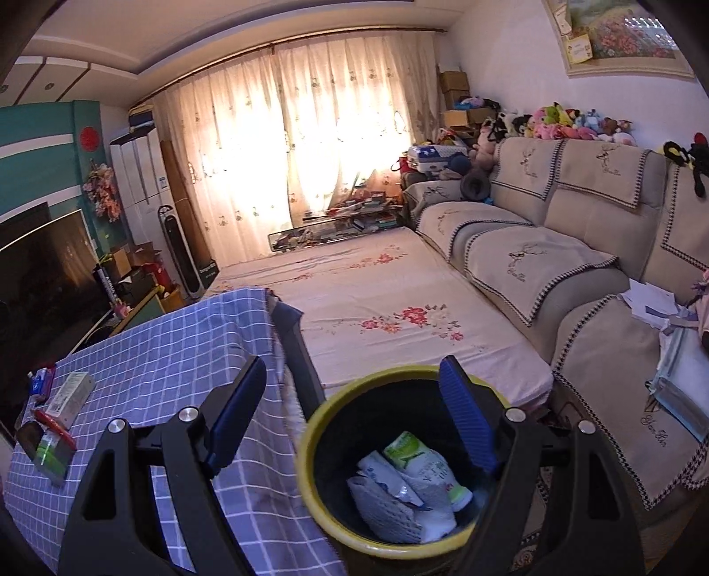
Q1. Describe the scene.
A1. A wide-angle view shows a cluttered living room with a cushioned sofa along the right wall, a flat floral-covered surface in the middle and curtained windows at the back. Stuffed toys line the top of the sofa, and a large TV stands on the left. In front, two dark gripper jaws reach in near a cloth-covered table and a bin holding some packets.

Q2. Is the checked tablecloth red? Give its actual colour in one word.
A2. Blue

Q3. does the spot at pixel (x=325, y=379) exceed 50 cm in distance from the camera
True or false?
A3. true

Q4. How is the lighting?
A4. Bright daylight glows through the curtains, leaving the sides of the room dimmer.

